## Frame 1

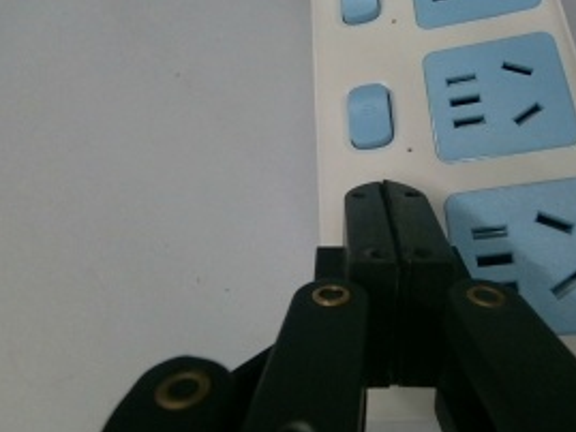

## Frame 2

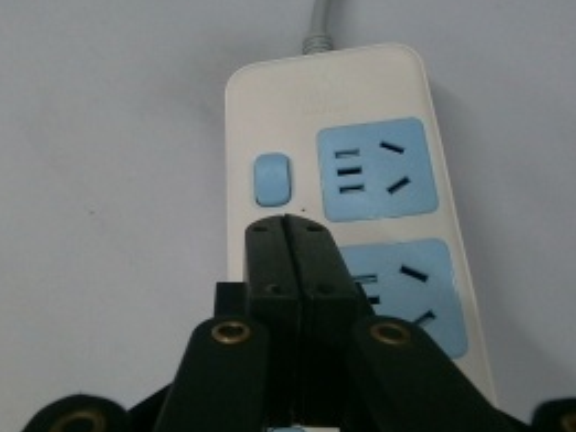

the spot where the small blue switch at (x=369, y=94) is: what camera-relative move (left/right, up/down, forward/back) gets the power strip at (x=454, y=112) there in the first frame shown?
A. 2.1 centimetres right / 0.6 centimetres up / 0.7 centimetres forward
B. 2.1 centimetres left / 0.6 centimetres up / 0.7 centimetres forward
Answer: B
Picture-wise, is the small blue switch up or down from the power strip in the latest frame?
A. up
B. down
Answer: B
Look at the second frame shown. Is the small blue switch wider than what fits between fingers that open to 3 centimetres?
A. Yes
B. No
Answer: B
